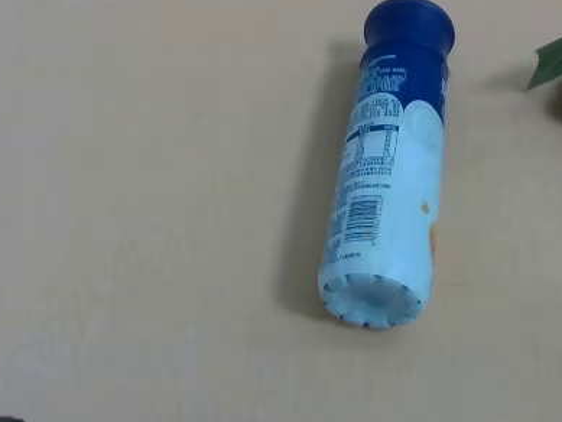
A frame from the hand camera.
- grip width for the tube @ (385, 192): 0.048 meters
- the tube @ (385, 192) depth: 0.386 meters
